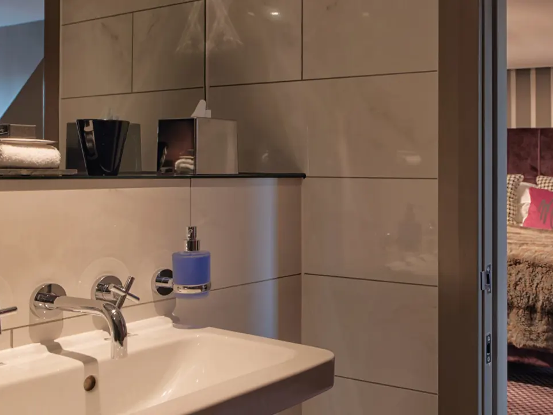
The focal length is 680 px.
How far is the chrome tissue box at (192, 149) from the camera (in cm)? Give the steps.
Endpoints: (157, 145), (237, 145)
True span ≈ 21.3 cm
Span in pixels = 237 - 157 = 80 px
Depth = focal length * true span / span in pixels = 680 * 21.3 / 80 = 181.1 cm
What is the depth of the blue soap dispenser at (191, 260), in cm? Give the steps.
Endpoints: (191, 226), (191, 295)
True span ≈ 14.9 cm
Span in pixels = 295 - 226 = 69 px
Depth = focal length * true span / span in pixels = 680 * 14.9 / 69 = 146.8 cm
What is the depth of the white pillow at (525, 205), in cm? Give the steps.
Endpoints: (531, 183), (518, 224)
True span ≈ 36.2 cm
Span in pixels = sqrt((531 - 518)^2 + (224 - 183)^2) = 43 px
Depth = focal length * true span / span in pixels = 680 * 36.2 / 43 = 572.5 cm
